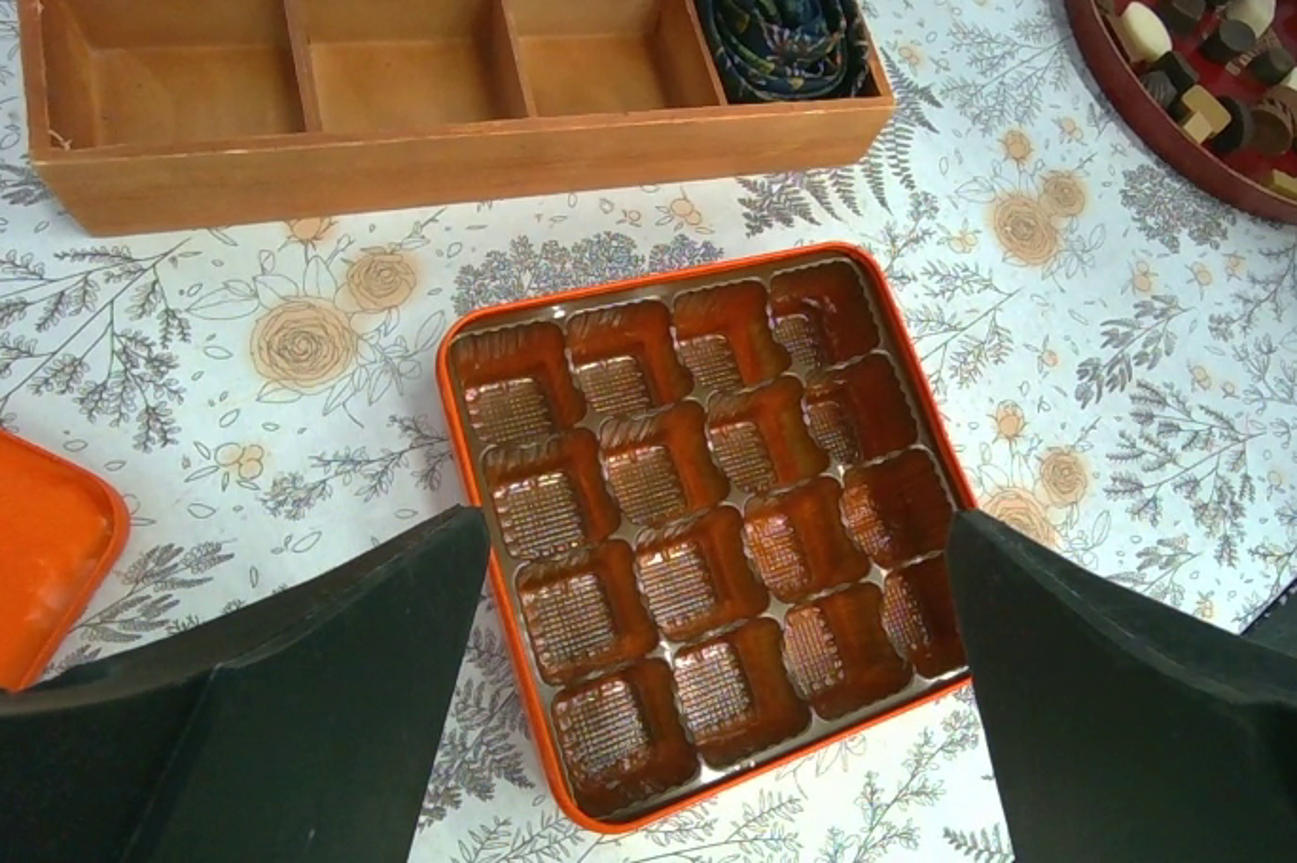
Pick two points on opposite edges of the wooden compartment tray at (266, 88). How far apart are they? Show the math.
True span ≈ 34.2 cm
Edges: (27, 94), (890, 94)
Apparent span = 890 − 27 = 863 px
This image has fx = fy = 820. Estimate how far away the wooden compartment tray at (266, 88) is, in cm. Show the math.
Depth = focal length × true span / apparent span = 820 × 34.2 / 863 = 32.5 cm
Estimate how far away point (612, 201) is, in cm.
38.4
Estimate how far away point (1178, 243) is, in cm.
48.1
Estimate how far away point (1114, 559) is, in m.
0.40
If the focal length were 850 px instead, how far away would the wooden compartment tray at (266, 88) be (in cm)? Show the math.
Depth = focal length × true span / apparent span = 850 × 34.2 / 863 = 33.7 cm
